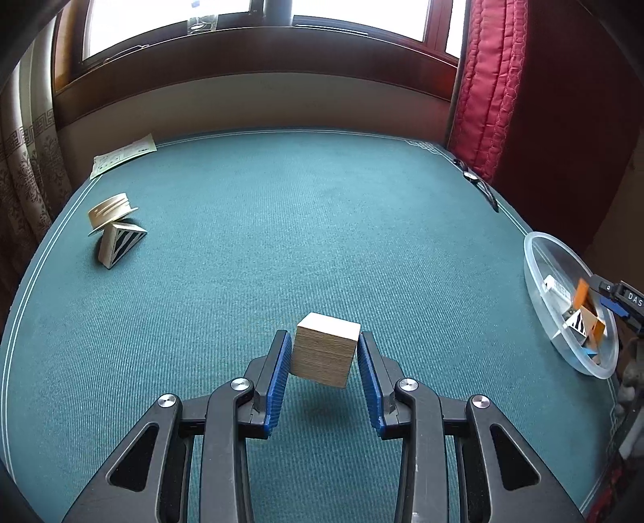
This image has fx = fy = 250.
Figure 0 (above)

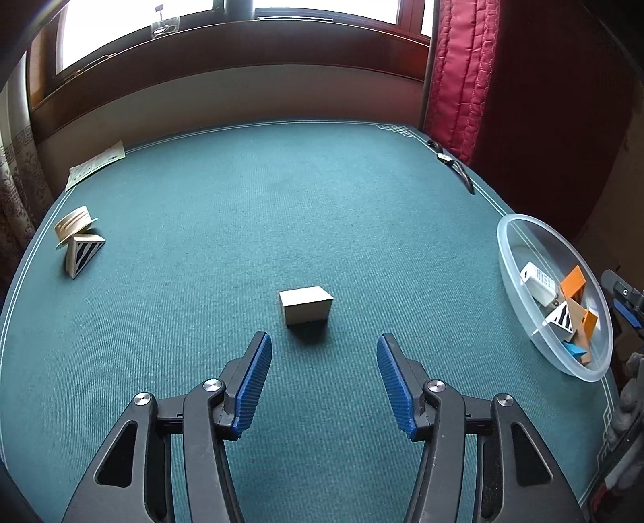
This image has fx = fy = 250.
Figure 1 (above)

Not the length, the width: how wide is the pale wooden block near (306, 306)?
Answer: ~0.031m.
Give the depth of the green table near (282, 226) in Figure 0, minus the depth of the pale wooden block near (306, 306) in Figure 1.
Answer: 0.083m.
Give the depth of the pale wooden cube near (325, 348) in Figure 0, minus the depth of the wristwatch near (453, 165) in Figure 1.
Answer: -0.246m.
